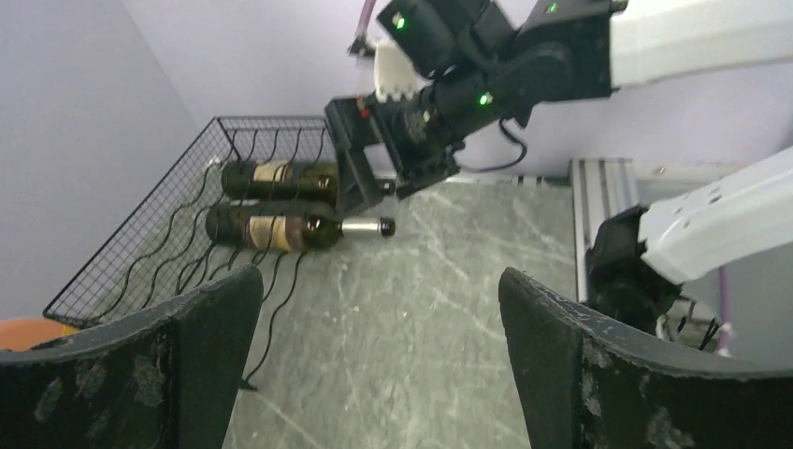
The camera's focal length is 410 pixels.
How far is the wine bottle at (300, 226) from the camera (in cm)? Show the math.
True size ≈ 7.0 cm
Edge pixels: (300, 202), (300, 251)
Apparent size = 251 - 202 = 49 px
Depth = focal length × true size / apparent size = 410 × 7.0 / 49 = 58.6 cm
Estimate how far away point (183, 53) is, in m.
0.689
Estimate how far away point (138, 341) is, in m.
0.079
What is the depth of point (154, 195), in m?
0.719
